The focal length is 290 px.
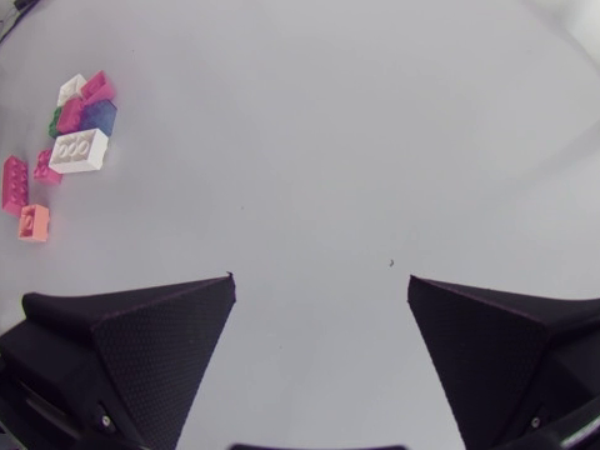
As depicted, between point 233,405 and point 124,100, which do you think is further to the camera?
point 124,100

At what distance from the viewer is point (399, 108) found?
0.210m

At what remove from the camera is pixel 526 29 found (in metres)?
0.249

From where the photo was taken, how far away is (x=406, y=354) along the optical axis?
0.170 meters

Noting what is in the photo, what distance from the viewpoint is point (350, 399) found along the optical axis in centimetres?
16.5

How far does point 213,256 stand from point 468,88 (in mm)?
269

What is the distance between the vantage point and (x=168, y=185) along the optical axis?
0.199 m

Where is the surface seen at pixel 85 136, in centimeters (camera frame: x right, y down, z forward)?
(-19.2, -7.3, 19.0)

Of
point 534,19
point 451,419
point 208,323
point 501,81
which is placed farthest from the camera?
point 534,19

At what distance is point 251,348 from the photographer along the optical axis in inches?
6.87

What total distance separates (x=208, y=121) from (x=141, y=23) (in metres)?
0.215

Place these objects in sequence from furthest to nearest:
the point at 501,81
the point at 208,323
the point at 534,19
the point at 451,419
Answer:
the point at 534,19 > the point at 501,81 > the point at 451,419 > the point at 208,323

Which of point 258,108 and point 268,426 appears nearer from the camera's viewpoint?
point 268,426

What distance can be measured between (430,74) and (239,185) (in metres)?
0.200

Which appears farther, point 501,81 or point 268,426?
point 501,81

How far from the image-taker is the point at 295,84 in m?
0.216

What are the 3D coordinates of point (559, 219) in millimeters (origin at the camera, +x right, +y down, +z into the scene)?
(244, -1, 186)

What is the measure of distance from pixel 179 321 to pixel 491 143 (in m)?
0.261

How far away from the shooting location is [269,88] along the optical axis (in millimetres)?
215

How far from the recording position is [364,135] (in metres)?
0.204

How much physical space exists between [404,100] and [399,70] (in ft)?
0.118

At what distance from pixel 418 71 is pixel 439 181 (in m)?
0.112

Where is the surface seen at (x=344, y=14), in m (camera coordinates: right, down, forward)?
(0.042, -0.222, 0.238)
